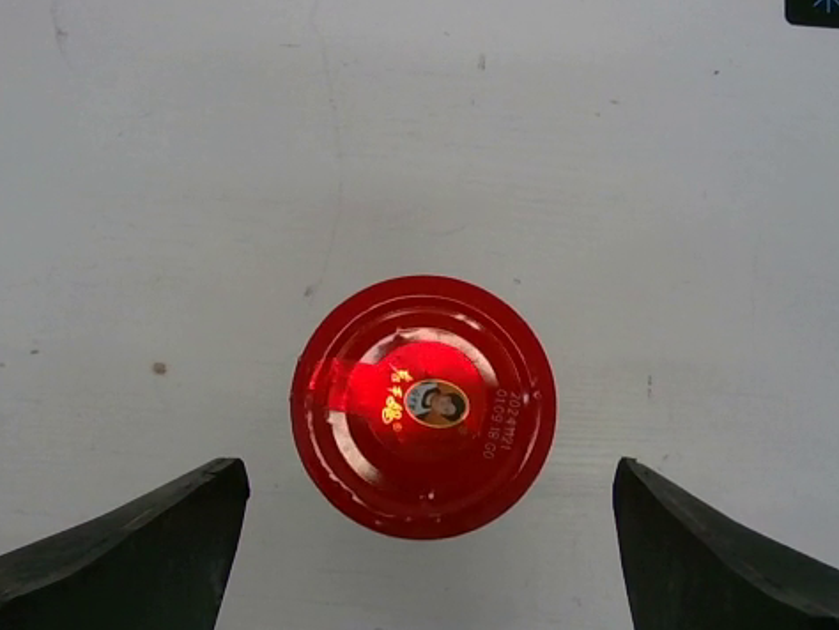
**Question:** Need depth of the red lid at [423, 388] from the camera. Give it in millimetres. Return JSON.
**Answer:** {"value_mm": 170}

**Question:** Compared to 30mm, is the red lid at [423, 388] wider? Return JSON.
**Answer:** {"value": true}

